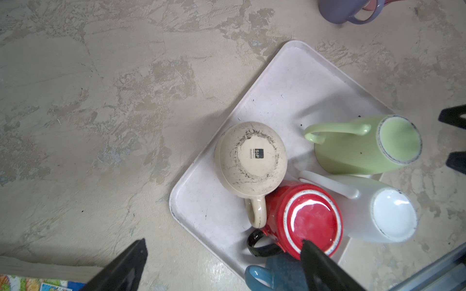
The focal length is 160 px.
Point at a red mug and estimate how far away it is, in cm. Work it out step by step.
Position in the image: (303, 211)
Endpoints: (267, 218), (342, 223)
Size in pixels = sqrt((342 - 267)^2 + (223 - 218)^2) = 75 px
Real size: about 8.5 cm
Depth = focal length * real size / size in pixels = 160 * 8.5 / 75 = 18.1 cm
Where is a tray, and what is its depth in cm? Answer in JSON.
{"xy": [301, 93], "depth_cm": 31.2}
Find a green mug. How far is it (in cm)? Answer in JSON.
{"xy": [368, 146], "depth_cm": 21.2}
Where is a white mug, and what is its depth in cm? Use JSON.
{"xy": [379, 217], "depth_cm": 17.6}
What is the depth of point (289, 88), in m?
0.312
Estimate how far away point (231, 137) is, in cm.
20.4
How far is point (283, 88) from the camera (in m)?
0.311
